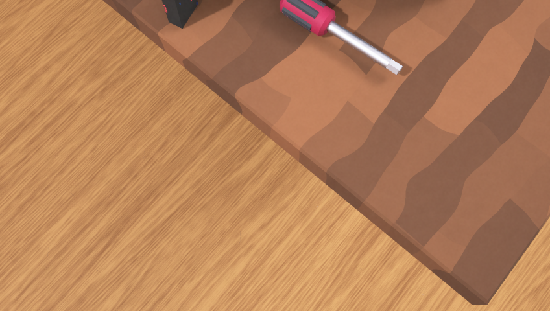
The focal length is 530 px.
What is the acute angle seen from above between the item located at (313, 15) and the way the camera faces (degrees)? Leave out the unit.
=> 59
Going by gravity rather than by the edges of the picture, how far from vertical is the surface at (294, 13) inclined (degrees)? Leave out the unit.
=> 37
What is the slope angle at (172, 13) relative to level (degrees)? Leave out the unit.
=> 90
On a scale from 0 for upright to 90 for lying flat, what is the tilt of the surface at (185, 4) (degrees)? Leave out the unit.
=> 0
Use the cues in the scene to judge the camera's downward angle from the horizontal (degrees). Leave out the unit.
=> 73
